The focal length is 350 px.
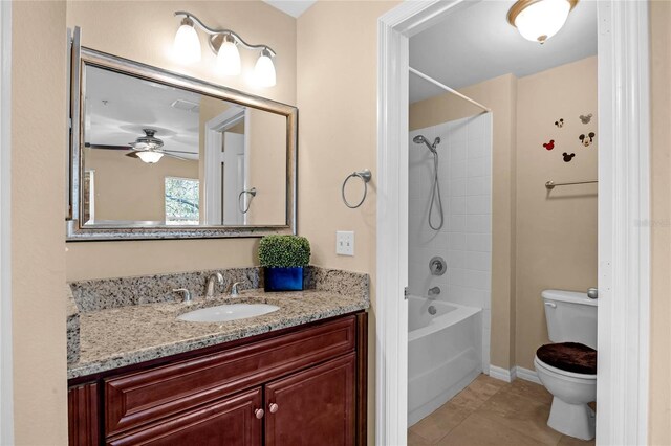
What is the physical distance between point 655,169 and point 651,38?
13.7 inches

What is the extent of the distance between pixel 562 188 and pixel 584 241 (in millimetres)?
400

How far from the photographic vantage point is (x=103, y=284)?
52.4 inches

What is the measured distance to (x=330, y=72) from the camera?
1.75 m

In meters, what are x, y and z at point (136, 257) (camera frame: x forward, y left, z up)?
(1.44, 0.83, -0.14)

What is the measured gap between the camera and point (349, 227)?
5.37ft

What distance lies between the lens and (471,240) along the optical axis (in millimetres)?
2912

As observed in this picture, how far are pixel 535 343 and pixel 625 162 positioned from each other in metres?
2.17

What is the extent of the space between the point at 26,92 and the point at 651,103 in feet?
4.58

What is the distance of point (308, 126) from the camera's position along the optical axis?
1871 millimetres

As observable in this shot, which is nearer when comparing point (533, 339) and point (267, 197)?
point (267, 197)

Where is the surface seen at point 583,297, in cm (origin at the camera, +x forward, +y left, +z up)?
(234, -167, -51)

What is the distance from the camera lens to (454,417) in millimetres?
2154

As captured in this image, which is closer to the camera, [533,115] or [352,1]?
[352,1]

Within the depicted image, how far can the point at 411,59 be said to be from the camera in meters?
2.48

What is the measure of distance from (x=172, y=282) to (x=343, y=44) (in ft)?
4.46

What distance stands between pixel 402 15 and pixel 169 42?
3.31 ft

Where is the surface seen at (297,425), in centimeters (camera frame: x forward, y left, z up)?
(127, 14, -74)

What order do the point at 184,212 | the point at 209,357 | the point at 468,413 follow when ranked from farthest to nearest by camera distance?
1. the point at 468,413
2. the point at 184,212
3. the point at 209,357

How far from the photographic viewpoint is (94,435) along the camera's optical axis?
2.81ft

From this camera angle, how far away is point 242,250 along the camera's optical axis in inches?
69.6

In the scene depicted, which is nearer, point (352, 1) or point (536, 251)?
point (352, 1)

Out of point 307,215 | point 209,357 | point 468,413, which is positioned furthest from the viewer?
point 468,413
